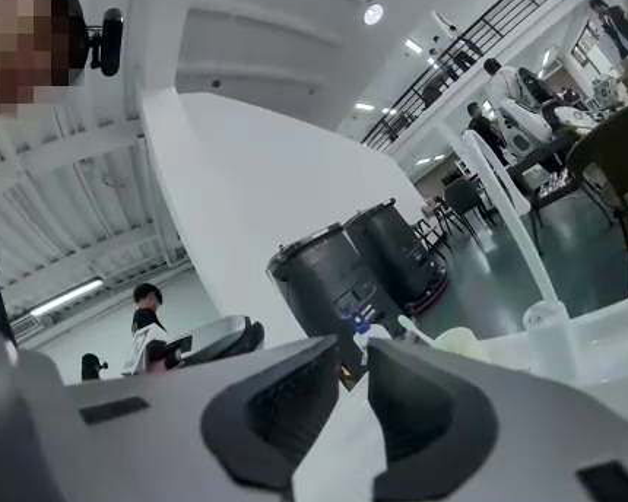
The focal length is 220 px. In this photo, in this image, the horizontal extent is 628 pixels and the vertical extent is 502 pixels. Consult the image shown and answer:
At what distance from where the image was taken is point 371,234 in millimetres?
1848

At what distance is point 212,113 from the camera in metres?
2.469

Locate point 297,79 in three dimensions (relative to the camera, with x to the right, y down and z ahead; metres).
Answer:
(-0.660, -4.886, 5.347)

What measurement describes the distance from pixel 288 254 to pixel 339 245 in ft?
1.201

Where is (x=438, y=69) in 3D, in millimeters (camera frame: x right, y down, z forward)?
(3020, -4677, 3960)

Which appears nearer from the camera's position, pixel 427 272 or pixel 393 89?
pixel 427 272

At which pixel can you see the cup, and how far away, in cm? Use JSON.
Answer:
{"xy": [463, 339], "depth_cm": 29.4}

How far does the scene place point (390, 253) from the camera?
1780mm

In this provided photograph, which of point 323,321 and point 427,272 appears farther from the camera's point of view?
point 427,272

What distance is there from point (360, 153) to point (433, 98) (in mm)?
3345

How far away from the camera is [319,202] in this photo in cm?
248.2

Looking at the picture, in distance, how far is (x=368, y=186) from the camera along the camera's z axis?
3123 mm

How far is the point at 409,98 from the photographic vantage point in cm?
487.9

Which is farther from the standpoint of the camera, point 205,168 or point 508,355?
point 205,168

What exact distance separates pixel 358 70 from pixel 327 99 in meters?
1.366

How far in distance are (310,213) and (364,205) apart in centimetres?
90.1

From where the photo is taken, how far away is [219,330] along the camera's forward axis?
0.734 feet

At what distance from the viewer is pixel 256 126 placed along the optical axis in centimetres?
267.8
